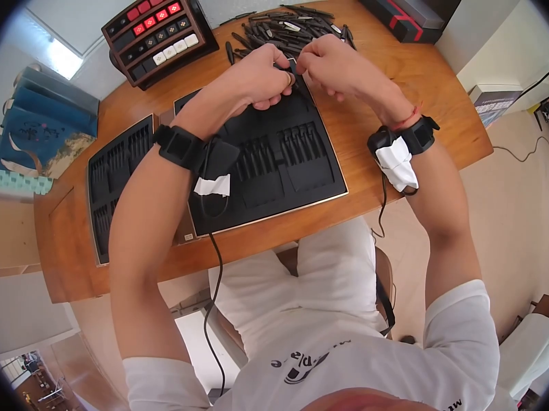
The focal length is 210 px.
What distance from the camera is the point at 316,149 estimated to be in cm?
28.5

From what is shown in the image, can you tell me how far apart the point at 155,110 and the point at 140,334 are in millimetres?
392

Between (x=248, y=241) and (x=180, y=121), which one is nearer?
(x=180, y=121)

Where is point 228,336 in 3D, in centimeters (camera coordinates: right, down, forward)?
(-14.3, 39.5, 53.6)

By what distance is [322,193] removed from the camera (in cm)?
27.3

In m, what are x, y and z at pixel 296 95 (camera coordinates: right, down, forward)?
(0.031, -0.165, 0.283)

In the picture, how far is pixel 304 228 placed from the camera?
0.958 feet

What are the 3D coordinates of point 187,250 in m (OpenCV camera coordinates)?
(-0.137, 0.071, 0.307)

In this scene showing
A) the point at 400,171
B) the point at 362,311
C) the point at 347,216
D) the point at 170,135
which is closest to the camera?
the point at 170,135

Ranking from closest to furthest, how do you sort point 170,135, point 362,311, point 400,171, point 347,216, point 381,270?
point 170,135 → point 400,171 → point 347,216 → point 362,311 → point 381,270

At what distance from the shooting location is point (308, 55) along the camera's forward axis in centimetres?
22.2

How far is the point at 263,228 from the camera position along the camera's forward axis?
0.959 ft

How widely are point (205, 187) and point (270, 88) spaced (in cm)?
13.5

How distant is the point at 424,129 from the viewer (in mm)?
189

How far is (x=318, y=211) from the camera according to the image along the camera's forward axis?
28.9 centimetres

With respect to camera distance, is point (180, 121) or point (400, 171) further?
point (400, 171)

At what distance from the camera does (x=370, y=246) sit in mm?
507

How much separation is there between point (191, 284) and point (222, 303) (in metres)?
0.883

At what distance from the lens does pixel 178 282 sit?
1.252 metres

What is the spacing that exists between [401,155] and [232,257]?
263mm

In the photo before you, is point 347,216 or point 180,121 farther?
point 347,216

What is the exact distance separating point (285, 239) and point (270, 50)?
267 millimetres

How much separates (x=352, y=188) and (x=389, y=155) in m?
0.088
